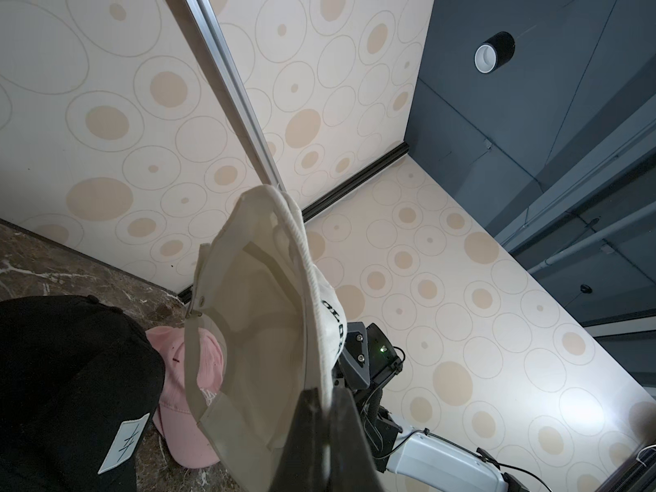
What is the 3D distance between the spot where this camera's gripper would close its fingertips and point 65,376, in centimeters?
34.2

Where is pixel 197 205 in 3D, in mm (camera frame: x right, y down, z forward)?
(-330, -96, 689)

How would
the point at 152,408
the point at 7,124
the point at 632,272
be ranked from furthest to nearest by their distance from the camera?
the point at 632,272 → the point at 7,124 → the point at 152,408

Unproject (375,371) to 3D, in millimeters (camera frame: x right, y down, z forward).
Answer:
(65, 163, 384)

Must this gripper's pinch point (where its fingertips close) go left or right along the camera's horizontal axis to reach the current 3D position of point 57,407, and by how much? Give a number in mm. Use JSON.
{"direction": "left", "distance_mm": 255}

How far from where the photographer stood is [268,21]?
0.474 meters

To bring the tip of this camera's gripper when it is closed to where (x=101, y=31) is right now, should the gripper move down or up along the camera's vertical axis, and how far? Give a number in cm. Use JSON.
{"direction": "up", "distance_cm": 32.3}

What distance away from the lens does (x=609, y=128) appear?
2094 millimetres

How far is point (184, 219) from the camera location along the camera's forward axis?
69.7cm

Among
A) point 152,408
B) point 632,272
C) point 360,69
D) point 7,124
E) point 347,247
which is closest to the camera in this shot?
point 152,408

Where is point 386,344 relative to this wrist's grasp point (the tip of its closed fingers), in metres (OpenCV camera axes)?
(0.085, 0.080, 0.298)

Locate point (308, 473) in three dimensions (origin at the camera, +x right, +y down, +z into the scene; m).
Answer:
(-0.004, 0.047, 0.061)

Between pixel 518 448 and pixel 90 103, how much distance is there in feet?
3.676

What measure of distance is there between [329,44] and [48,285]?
648mm

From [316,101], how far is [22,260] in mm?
609

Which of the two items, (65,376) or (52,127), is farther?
(52,127)

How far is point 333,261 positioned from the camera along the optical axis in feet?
3.024

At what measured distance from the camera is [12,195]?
0.436 m

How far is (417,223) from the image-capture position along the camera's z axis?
943mm

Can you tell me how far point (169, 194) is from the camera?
0.618 metres

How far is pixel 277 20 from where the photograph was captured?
0.478 m

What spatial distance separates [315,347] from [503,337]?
0.891m

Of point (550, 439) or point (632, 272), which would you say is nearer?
point (550, 439)

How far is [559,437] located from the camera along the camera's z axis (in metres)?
0.700

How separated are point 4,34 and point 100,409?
42.5 centimetres

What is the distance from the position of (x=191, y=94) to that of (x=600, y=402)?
3.799 feet

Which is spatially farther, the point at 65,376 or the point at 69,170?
the point at 69,170
